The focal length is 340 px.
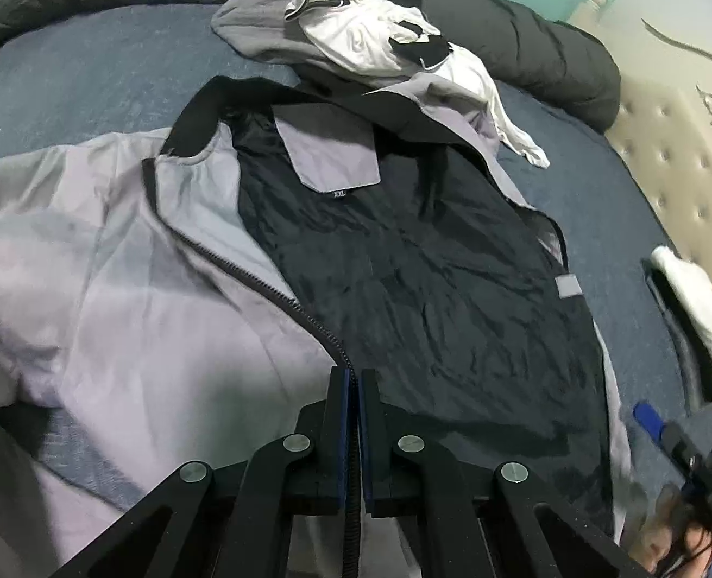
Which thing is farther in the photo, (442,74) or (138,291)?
(442,74)

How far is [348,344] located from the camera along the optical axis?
0.631 feet

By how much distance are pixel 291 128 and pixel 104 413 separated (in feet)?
0.750

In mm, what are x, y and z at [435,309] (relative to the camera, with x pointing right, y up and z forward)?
(51, -13, 212)

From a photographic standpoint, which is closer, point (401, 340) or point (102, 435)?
point (102, 435)

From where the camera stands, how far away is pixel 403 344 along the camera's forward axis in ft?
0.654

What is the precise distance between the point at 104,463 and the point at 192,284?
111mm

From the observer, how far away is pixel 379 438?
0.076m

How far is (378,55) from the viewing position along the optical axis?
1.039 feet

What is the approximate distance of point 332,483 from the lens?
63 millimetres

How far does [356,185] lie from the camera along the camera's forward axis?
24.1 centimetres

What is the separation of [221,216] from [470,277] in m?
0.171

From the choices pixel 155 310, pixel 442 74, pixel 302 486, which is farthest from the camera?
pixel 442 74

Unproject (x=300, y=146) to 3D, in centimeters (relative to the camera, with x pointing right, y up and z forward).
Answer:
(-4.1, 10.7, 23.2)

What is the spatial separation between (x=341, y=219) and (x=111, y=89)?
266mm

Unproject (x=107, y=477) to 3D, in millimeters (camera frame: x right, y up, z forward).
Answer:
(-123, -95, 112)

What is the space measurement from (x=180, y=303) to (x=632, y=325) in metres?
0.540

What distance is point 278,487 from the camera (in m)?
0.058

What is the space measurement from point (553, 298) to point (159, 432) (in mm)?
271

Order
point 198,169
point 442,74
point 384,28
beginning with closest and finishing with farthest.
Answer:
point 198,169 < point 384,28 < point 442,74

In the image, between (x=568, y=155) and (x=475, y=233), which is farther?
(x=568, y=155)

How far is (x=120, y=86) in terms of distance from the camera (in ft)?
0.710

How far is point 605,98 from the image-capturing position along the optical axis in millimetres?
595
